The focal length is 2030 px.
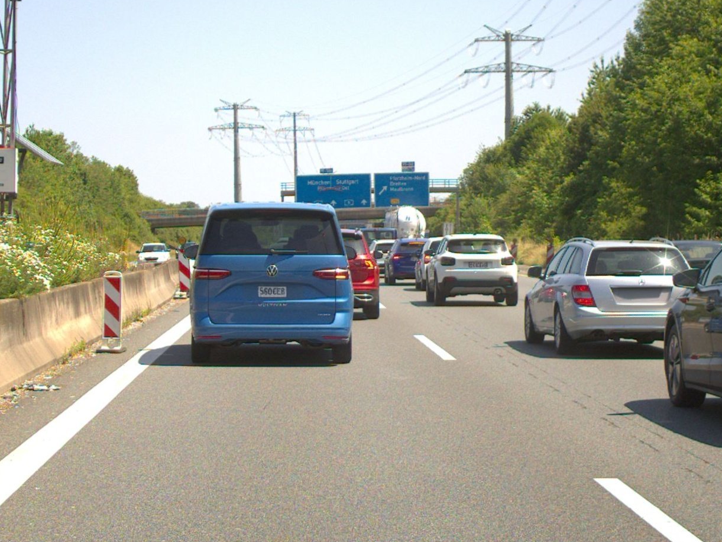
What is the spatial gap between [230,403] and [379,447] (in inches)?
145

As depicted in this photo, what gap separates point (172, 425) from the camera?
620 inches

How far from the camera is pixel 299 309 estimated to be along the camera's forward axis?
22853mm

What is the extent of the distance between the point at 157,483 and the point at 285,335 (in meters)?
10.7

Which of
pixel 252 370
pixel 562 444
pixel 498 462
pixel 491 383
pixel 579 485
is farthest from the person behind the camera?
pixel 252 370

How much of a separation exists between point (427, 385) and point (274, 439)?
530 centimetres

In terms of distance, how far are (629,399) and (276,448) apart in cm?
534

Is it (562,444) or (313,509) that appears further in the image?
(562,444)

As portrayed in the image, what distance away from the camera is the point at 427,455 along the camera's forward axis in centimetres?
1380

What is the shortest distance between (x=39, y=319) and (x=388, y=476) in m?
9.50

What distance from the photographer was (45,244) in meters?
25.8

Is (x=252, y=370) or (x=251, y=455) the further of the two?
(x=252, y=370)

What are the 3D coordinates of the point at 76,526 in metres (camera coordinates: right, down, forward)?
(-1.46, 1.30, 10.38)

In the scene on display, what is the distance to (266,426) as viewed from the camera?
1571cm

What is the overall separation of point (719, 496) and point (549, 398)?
648 cm

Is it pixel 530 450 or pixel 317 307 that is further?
pixel 317 307

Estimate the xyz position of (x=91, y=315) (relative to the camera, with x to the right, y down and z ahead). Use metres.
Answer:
(-3.54, 0.58, 26.62)

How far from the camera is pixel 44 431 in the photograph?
15143mm

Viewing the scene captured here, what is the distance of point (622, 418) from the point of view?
16614 mm

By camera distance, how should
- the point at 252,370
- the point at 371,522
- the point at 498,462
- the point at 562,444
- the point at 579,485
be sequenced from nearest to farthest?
the point at 371,522 < the point at 579,485 < the point at 498,462 < the point at 562,444 < the point at 252,370

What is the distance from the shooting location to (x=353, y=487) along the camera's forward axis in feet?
39.9

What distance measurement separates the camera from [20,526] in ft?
34.1

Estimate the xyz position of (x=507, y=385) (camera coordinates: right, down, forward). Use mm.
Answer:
(1441, 1122, 20047)
